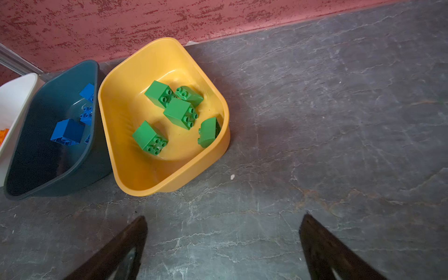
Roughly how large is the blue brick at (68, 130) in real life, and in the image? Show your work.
True size ≈ 5.4 cm
Edge pixels: (63, 144), (73, 119)
Apparent size = sqrt((73 - 63)^2 + (144 - 119)^2) = 27 px
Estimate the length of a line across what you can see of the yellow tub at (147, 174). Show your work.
True size ≈ 16.2 cm
Edge pixels: (109, 155), (211, 81)
Apparent size = sqrt((211 - 109)^2 + (155 - 81)^2) = 126 px
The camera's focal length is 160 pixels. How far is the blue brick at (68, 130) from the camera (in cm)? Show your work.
Depth = focal length * true size / apparent size = 160 * 5.4 / 27 = 32.0 cm
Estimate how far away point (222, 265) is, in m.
0.186
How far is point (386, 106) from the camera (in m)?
0.206
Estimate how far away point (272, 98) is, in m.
0.254
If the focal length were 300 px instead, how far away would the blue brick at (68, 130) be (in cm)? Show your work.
Depth = focal length * true size / apparent size = 300 * 5.4 / 27 = 60.0 cm
